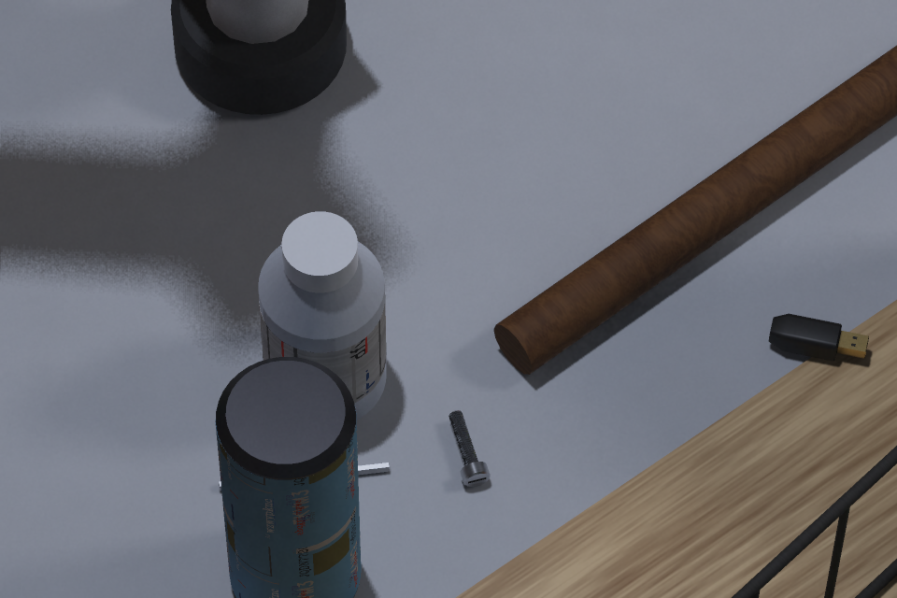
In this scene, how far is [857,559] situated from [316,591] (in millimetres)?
223

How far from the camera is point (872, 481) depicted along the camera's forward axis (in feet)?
4.939

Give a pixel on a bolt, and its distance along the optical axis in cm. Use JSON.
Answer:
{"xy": [472, 467], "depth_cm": 163.4}

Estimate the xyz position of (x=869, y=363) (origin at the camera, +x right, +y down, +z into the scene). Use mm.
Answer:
(176, 27, 1672)

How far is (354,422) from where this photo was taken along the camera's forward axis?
1508 mm

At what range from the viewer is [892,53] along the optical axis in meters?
1.726

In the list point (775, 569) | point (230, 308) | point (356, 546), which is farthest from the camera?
point (230, 308)

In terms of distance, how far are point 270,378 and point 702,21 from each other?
1.127ft

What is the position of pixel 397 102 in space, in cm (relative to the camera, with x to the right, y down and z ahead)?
(-2.2, -8.5, 174.1)

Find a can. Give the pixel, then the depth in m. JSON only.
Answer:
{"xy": [290, 481], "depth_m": 1.497}

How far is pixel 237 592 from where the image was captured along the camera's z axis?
1.602 m

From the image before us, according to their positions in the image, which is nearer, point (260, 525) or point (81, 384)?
point (260, 525)

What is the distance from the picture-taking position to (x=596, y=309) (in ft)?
5.455

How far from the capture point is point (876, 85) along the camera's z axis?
5.628 ft

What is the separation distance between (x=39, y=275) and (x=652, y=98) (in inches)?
10.91

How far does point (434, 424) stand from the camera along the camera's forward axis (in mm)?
1657

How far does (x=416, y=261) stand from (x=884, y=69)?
0.218 m

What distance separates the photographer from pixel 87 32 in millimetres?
1759

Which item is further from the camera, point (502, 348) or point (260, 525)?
point (502, 348)
